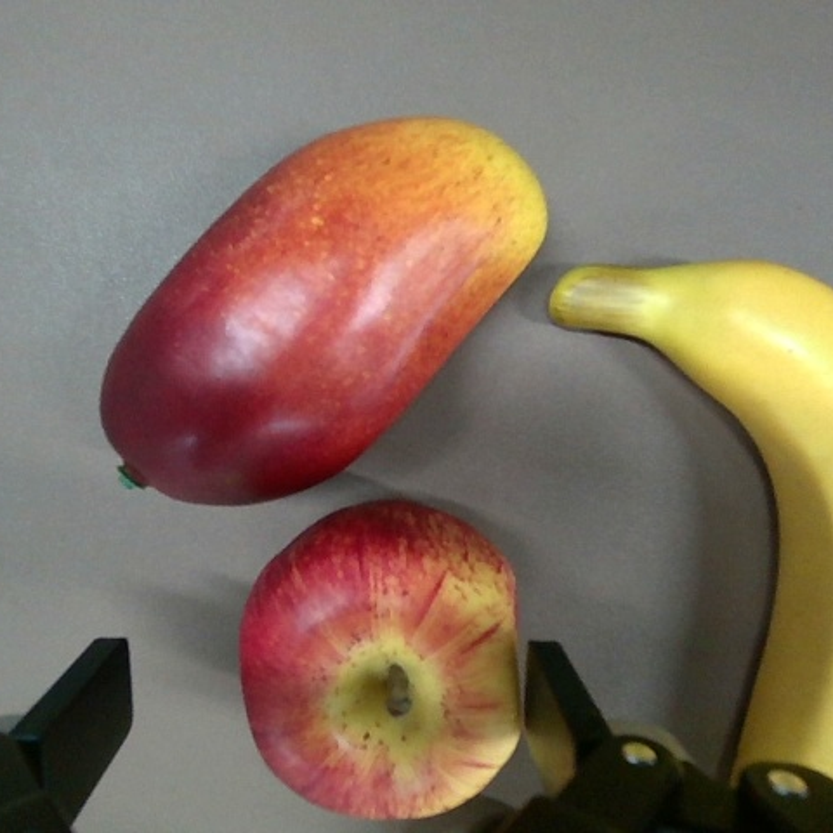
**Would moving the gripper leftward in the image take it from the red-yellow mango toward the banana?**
No

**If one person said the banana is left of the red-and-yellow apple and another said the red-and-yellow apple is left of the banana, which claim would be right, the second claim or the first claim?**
The second claim

